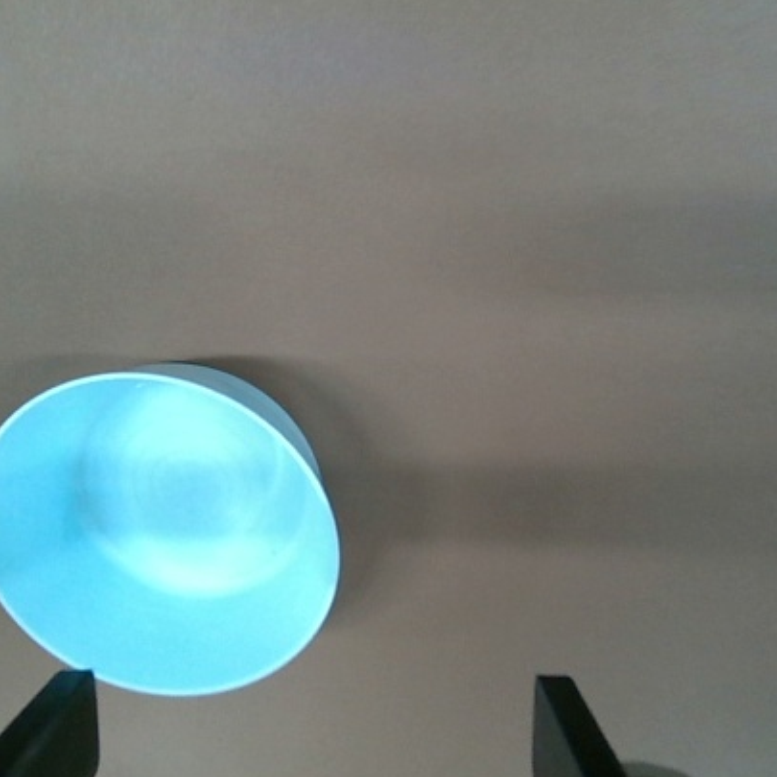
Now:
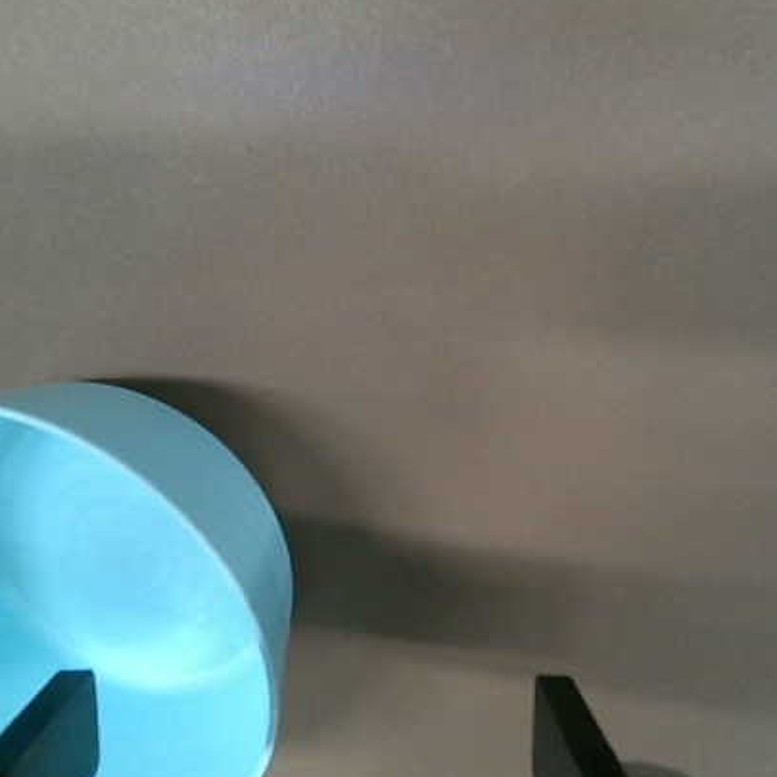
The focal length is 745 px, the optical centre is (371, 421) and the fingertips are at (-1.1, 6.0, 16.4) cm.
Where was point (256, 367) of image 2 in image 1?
[293, 343]
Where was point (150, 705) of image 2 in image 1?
[206, 606]
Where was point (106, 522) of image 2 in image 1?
[179, 466]
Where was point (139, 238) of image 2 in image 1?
[206, 257]
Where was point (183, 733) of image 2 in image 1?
[240, 618]
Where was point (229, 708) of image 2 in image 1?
[273, 598]
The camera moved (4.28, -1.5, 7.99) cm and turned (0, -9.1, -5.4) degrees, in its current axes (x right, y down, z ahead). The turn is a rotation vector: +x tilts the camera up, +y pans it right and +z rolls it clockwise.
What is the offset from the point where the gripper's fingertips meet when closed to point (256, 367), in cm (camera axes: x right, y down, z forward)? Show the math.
Same point in image 1: (293, 343)
Lens distortion: small
Without the rotation = (293, 343) rotated by (0, 9.1, 5.4) degrees = (419, 342)
Parallax in x = 419 − 256 = 163 px
Pixels from centre = 419 − 371 = 48 px
Depth = (focal length × move right − pixels from centre × move ahead) / parallax = (745 × 4.28 − 48 × 7.99) / 163 = (3188.6 − 383.52) / 163 = 2805.08 / 163 = 17.2 cm
Right of the camera = (x − centre x) × depth / focal length = (256 − 371) × 17.2 / 745 = -2.7 cm
Down from the camera = (y − centre y) × depth / focal length = (367 − 421) × 17.2 / 745 = -1.2 cm
From the fingertips = (right, down, depth) − fingertips = (-2.7, -1.2, 17.2) − (-1.1, 6.0, 16.4) = (-1.6, -7.2, 0.8) cm
Is that point where the fingertips would close? no
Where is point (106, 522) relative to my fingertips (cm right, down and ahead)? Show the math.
Same point in image 1: (179, 466)
Lens distortion: small
Without the rotation = (179, 466) rotated by (0, 9.1, 5.4) degrees = (298, 452)
Parallax in x = 298 − 106 = 192 px
Pixels from centre = 298 − 371 = -73 px
Depth = (focal length × move right − pixels from centre × move ahead) / parallax = (745 × 4.28 − (-73) × 7.99) / 192 = (3188.6 − (-583.27)) / 192 = 3771.87 / 192 = 19.6 cm
Right of the camera = (x − centre x) × depth / focal length = (106 − 371) × 19.6 / 745 = -7.0 cm
Down from the camera = (y − centre y) × depth / focal length = (522 − 421) × 19.6 / 745 = 2.7 cm
From the fingertips = (right, down, depth) − fingertips = (-7.0, 2.7, 19.6) − (-1.1, 6.0, 16.4) = (-5.9, -3.3, 3.2) cm
Is that point where the fingertips would close? no
